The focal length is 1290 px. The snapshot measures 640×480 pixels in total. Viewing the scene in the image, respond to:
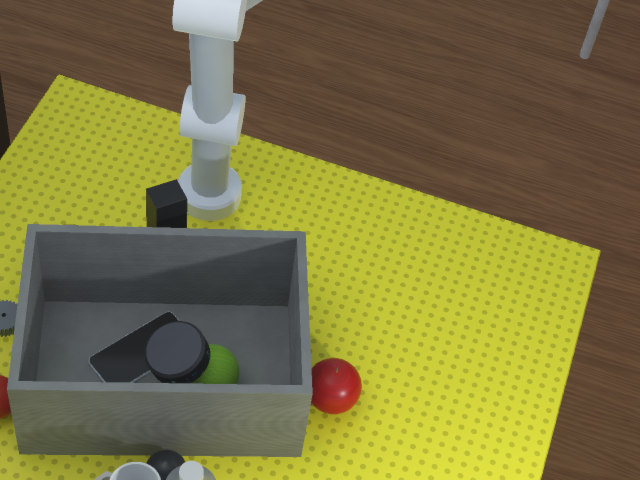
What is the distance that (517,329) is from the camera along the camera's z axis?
1928mm

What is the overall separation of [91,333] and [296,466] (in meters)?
0.357

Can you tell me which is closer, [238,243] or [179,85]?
[238,243]

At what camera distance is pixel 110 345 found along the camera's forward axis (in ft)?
6.003

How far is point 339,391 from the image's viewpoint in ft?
5.764

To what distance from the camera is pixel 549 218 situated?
3209 mm

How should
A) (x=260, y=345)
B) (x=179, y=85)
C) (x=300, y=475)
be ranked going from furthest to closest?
(x=179, y=85) → (x=260, y=345) → (x=300, y=475)

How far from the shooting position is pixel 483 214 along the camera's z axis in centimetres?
205.8

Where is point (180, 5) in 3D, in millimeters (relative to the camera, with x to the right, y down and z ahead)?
(-174, -292, 1602)

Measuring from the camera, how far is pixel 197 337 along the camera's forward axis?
5.668 ft

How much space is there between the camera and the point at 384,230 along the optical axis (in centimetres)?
201.9

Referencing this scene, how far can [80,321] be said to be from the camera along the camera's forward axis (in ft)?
6.099

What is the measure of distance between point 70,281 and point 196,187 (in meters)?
0.257

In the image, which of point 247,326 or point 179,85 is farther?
point 179,85

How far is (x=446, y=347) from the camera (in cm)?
189.6

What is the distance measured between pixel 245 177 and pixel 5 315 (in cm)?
44.6

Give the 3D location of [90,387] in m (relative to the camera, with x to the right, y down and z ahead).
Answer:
(-0.286, 0.184, 1.604)

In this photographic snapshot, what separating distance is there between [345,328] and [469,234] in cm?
27.5

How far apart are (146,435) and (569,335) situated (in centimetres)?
65.7

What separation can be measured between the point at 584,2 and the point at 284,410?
2.390 meters

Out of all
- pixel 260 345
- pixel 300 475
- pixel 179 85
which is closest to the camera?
pixel 300 475

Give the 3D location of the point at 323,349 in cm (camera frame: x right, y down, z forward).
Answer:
(0.5, 16.0, 187.3)
